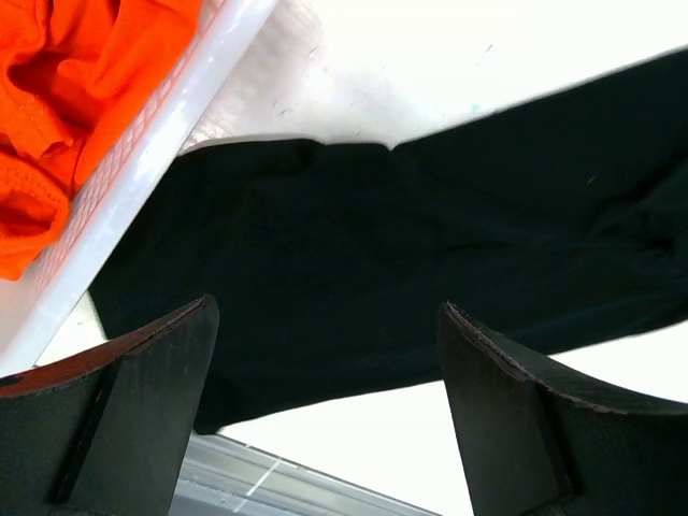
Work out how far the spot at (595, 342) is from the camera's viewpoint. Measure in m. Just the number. 0.41
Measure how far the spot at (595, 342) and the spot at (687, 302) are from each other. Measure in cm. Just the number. 9
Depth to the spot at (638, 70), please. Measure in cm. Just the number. 29
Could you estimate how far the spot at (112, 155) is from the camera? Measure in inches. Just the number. 8
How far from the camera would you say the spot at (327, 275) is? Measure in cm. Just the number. 33
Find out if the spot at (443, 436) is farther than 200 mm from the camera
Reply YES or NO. YES
